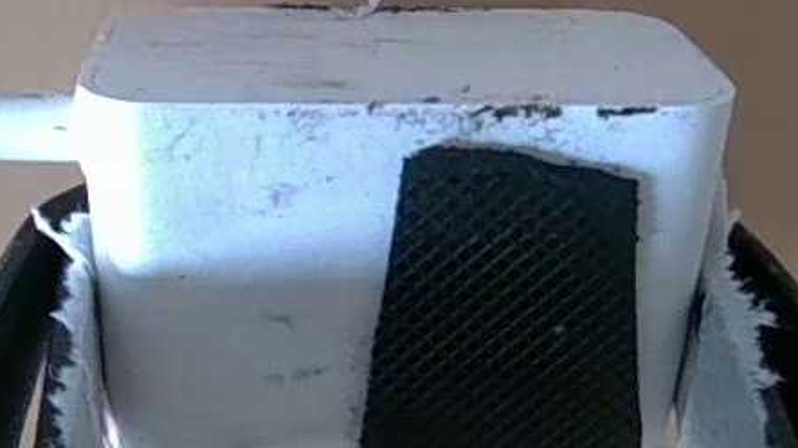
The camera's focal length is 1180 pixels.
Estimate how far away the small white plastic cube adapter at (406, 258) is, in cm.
10.9
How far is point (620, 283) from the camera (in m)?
0.107
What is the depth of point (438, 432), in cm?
11.4
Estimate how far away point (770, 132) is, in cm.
17.1
